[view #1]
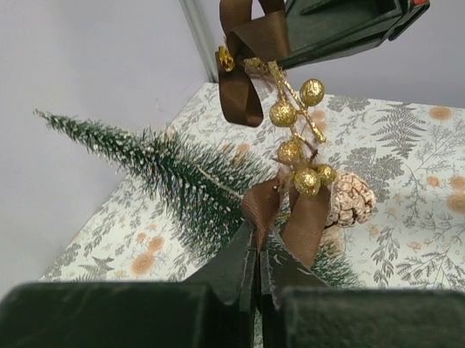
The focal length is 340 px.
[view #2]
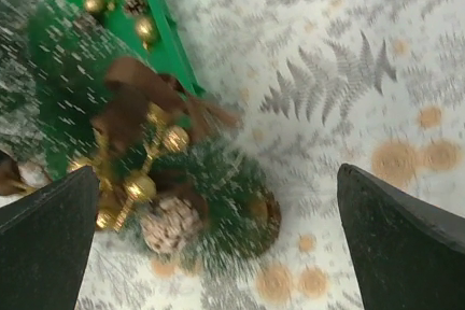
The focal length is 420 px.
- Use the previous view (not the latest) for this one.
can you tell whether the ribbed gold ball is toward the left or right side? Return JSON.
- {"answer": "right"}
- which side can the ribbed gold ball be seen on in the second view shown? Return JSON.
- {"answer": "left"}
